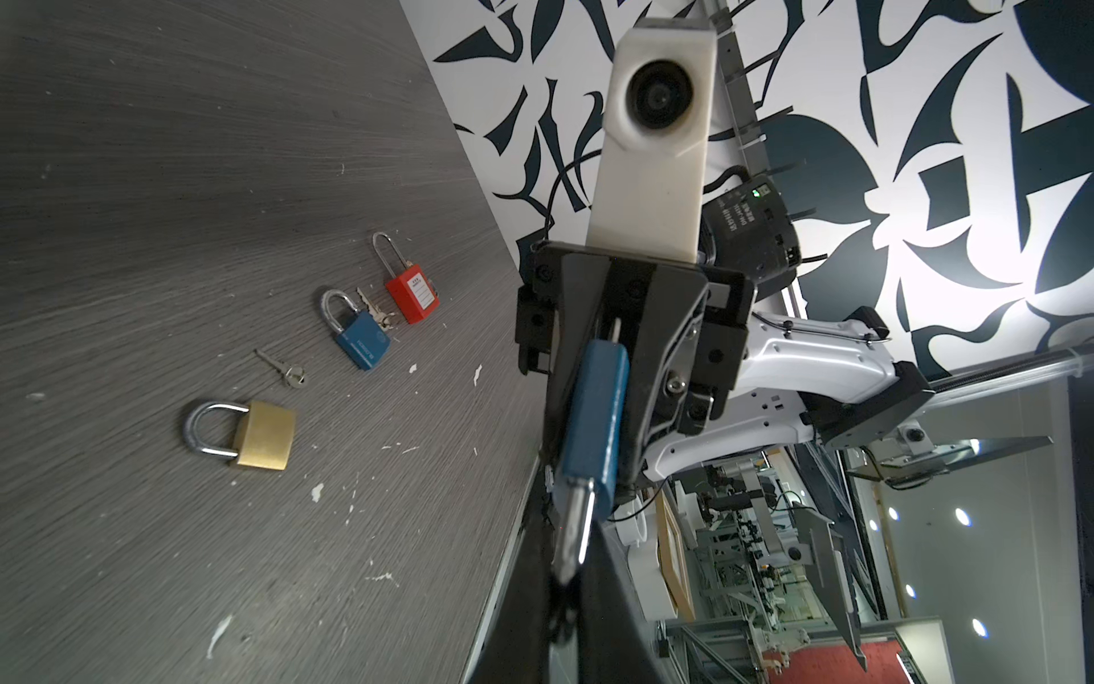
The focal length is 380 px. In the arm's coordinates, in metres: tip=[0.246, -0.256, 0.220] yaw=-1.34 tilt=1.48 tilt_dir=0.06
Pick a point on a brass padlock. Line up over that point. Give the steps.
Brass padlock: at (264, 435)
Where the gripper would land: (95, 677)
Gap right in the image ≈ -0.005 m, ignoring height (the point only appears right of the landing spot because of the viewpoint)
Gap up in the image ≈ 0.099 m
Image right, in the arm's axes = (cos(yaw), sin(yaw)) = (cos(-1.34), sin(-1.34)) = (0.229, -0.973)
Image up, in the arm's axes = (-sin(yaw), cos(yaw)) = (0.973, 0.229)
Move = gap right * image right + gap up * image up = -0.005 * (0.229, -0.973) + 0.099 * (0.973, 0.229) = (0.095, 0.028) m
New position = tip + move = (0.246, -0.256) + (0.095, 0.028) = (0.341, -0.228) m
Length of the move = sqrt(0.095^2 + 0.028^2) = 0.099 m
Lined up before the move (within 0.02 m)? 0.099 >= 0.02, so no
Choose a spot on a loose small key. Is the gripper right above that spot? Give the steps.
Loose small key: at (285, 367)
Where the gripper would land: (95, 677)
Gap right in the image ≈ -0.016 m, ignoring height (the point only appears right of the landing spot because of the viewpoint)
Gap up in the image ≈ 0.146 m
Image right, in the arm's axes = (cos(yaw), sin(yaw)) = (cos(-1.34), sin(-1.34)) = (0.229, -0.973)
Image up, in the arm's axes = (-sin(yaw), cos(yaw)) = (0.973, 0.229)
Move = gap right * image right + gap up * image up = -0.016 * (0.229, -0.973) + 0.146 * (0.973, 0.229) = (0.138, 0.049) m
New position = tip + move = (0.246, -0.256) + (0.138, 0.049) = (0.384, -0.207) m
Length of the move = sqrt(0.138^2 + 0.049^2) = 0.146 m
Lined up (within 0.02 m)? 0.146 >= 0.02, so no
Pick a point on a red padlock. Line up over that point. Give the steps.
Red padlock: at (412, 295)
Where the gripper would land: (95, 677)
Gap right in the image ≈ 0.028 m
Gap up in the image ≈ 0.272 m
Image right, in the arm's axes = (cos(yaw), sin(yaw)) = (cos(-1.34), sin(-1.34)) = (0.229, -0.973)
Image up, in the arm's axes = (-sin(yaw), cos(yaw)) = (0.973, 0.229)
Move = gap right * image right + gap up * image up = 0.028 * (0.229, -0.973) + 0.272 * (0.973, 0.229) = (0.271, 0.035) m
New position = tip + move = (0.246, -0.256) + (0.271, 0.035) = (0.517, -0.221) m
Length of the move = sqrt(0.271^2 + 0.035^2) = 0.273 m
Lined up before the move (within 0.02 m)? 0.273 >= 0.02, so no
